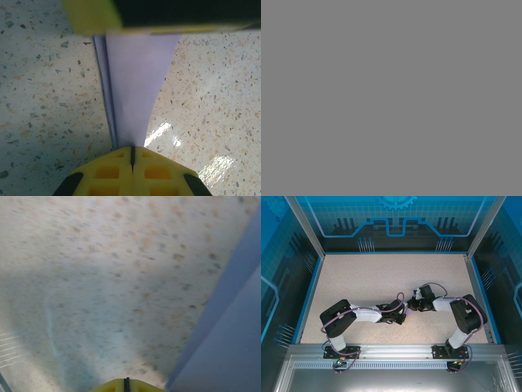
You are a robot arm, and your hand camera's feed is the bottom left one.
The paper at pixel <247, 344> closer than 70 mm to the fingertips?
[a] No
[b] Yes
b
